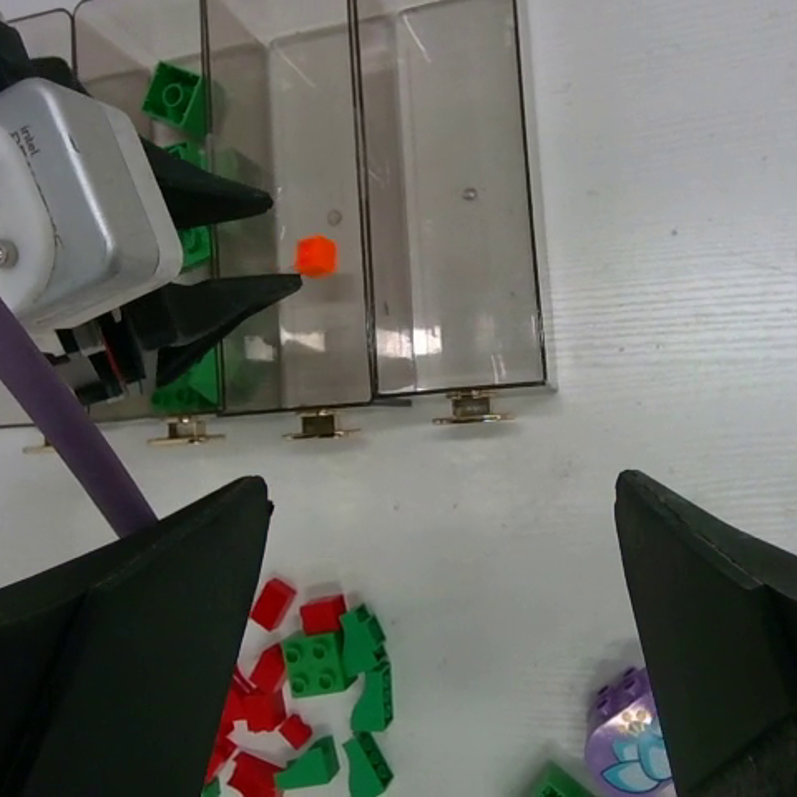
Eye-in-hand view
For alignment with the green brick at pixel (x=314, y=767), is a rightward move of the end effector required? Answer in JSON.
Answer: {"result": false}
